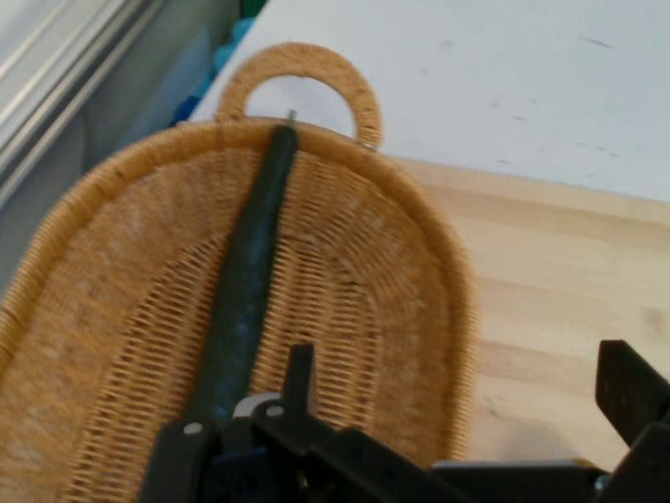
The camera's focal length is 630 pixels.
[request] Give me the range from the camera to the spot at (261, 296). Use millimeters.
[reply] Somewhere near 378 millimeters.
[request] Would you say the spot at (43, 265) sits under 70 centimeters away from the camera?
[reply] Yes.
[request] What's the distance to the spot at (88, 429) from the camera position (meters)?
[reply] 0.381 meters or so.
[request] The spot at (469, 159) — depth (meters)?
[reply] 0.508 meters.
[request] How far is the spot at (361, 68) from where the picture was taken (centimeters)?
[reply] Maybe 54.5 centimeters.
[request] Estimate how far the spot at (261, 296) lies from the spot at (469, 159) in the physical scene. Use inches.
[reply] About 8.8 inches.
